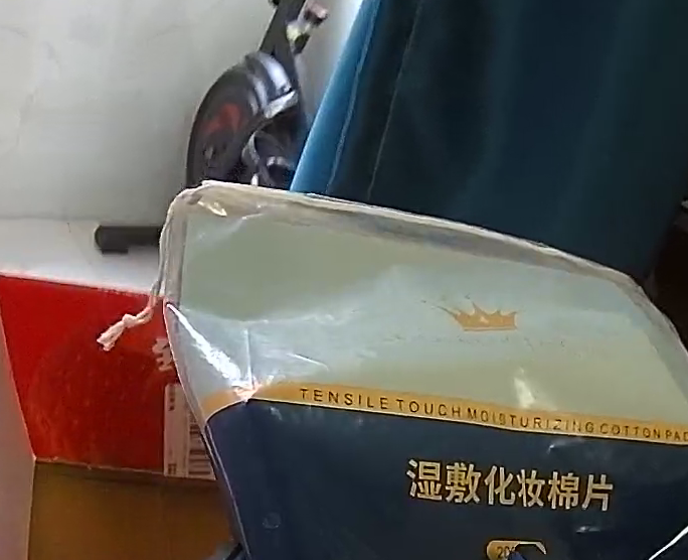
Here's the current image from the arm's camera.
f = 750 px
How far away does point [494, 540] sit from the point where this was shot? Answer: About 12.9 centimeters
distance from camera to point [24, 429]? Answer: About 31.9 centimeters
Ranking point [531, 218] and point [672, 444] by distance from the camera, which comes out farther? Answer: Point [531, 218]
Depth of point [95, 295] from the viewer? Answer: About 31.3 centimeters
